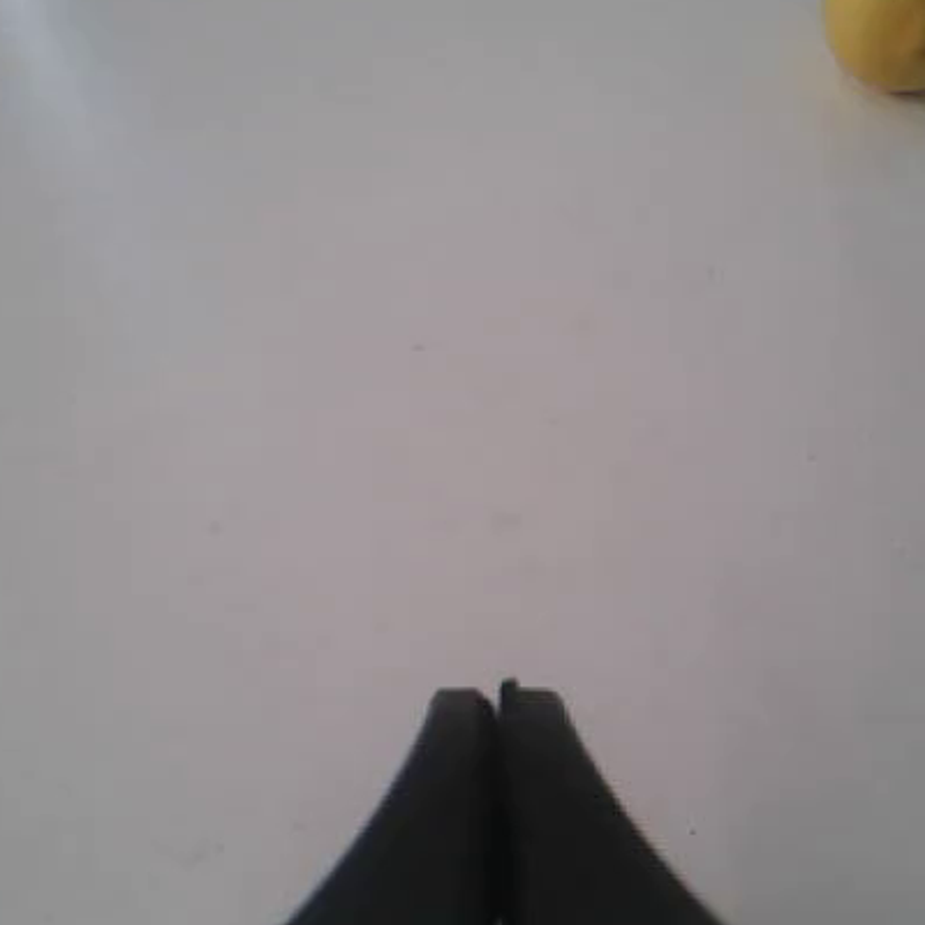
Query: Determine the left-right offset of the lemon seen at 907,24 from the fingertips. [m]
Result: 0.125 m right, more or less.
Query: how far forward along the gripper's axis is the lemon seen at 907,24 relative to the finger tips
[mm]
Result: Still 265 mm.
